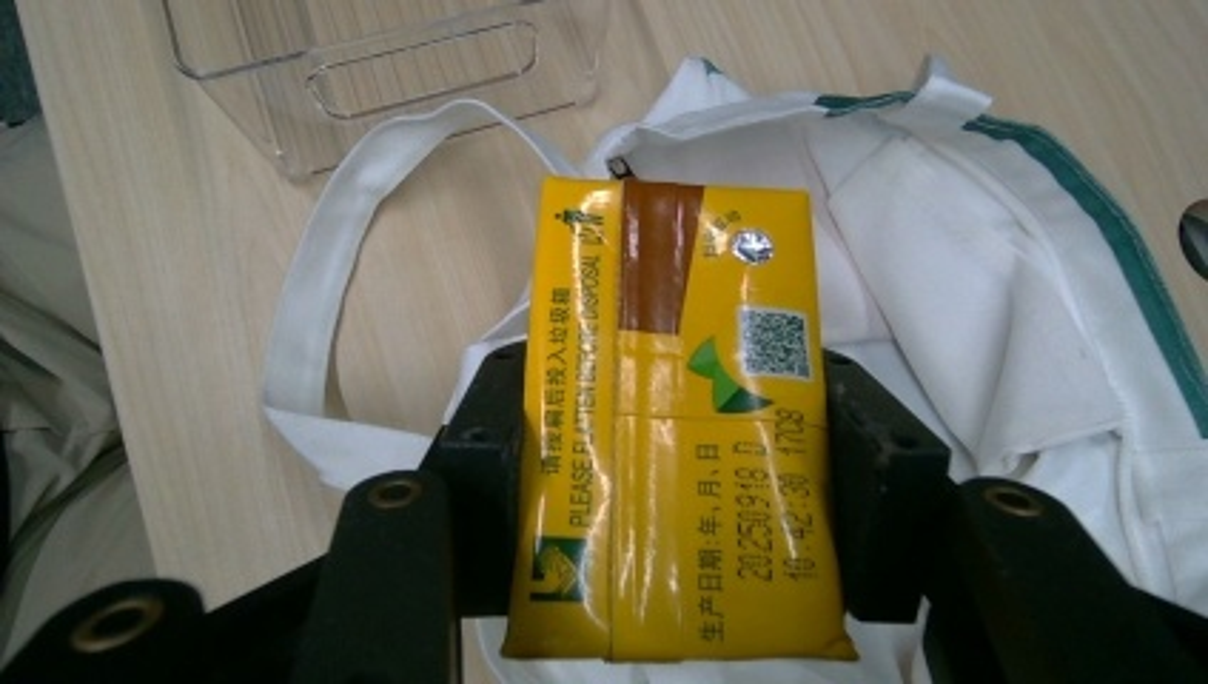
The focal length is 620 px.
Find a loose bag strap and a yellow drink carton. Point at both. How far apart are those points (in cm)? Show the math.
Loose bag strap: at (320, 269), depth ~ 25.9 cm
Yellow drink carton: at (682, 414), depth ~ 8.1 cm
Difference across the image ~ 13.5 cm
Depth difference = 25.9 - 8.1 = 17.8 cm
Total distance = sqrt(difference across the image**2 + depth difference**2) = sqrt(13.5**2 + 17.8**2) = 22.3 cm
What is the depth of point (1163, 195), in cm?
31.0
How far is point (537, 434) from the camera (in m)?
0.081
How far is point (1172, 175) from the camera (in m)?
0.312
